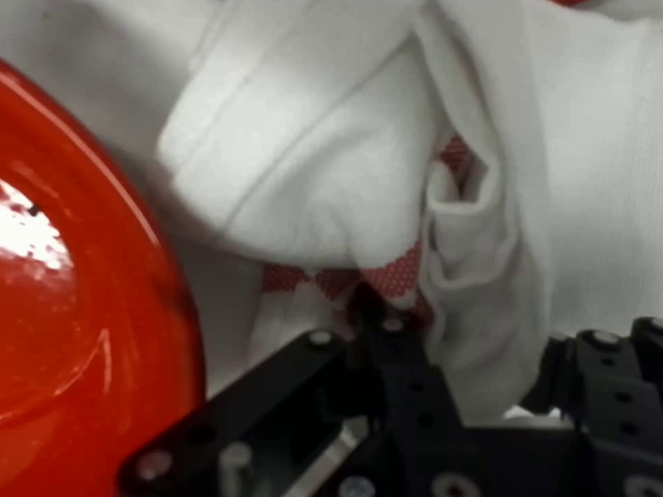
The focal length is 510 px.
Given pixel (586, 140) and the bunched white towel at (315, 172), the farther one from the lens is pixel (586, 140).
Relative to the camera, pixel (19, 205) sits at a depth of 14.7 cm.
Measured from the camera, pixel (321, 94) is 12.0 cm away.
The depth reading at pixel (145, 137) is 15.1 cm.
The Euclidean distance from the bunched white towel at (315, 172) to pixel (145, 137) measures 5.9 cm.
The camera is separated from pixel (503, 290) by 13.0 cm.
